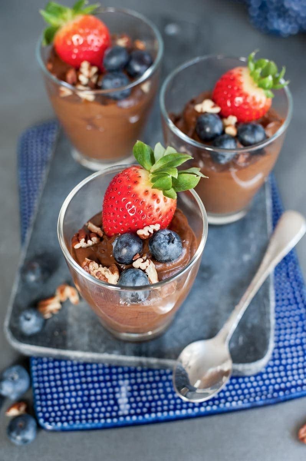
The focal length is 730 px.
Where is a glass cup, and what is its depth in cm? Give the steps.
Position in the image: (115, 294)
Opposite edges: (82, 181), (163, 329)
Size in pixels = sqrt((163 - 82)^2 + (329 - 181)^2) = 169 px
True size ≈ 8.6 cm
Distance from the camera = focal length * true size / size in pixels = 730 * 8.6 / 169 = 37.1 cm
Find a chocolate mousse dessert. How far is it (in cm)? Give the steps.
Position in the image: (140, 242)
Opposite edges: (122, 330), (159, 143)
Size in pixels = sqrt((159 - 122)^2 + (330 - 143)^2) = 191 px
True size ≈ 9.2 cm
Distance from the camera = focal length * true size / size in pixels = 730 * 9.2 / 191 = 35.2 cm
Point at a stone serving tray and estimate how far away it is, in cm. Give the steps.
Position in the image: (203, 295)
Opposite edges: (112, 362), (206, 32)
Size in pixels = sqrt((206 - 112)^2 + (362 - 32)^2) = 343 px
True size ≈ 19.8 cm
Distance from the camera = focal length * true size / size in pixels = 730 * 19.8 / 343 = 42.1 cm
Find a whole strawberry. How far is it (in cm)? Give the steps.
Position in the image: (146, 189)
Opposite edges: (104, 230), (185, 154)
Size in pixels = sqrt((185 - 104)^2 + (230 - 154)^2) = 111 px
True size ≈ 5.4 cm
Distance from the camera = focal length * true size / size in pixels = 730 * 5.4 / 111 = 35.5 cm
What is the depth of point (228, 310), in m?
0.416
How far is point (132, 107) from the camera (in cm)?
43.9
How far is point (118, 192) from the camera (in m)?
0.351
